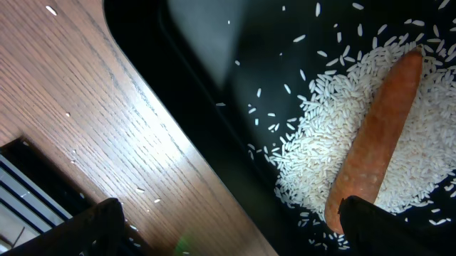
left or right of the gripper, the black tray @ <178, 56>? left
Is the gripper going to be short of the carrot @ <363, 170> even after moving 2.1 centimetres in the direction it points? yes
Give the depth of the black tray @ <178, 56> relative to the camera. 14.8 centimetres
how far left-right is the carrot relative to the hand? right by 8.6 centimetres
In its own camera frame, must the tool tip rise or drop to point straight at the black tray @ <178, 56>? up
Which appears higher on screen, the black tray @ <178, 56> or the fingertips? the black tray @ <178, 56>
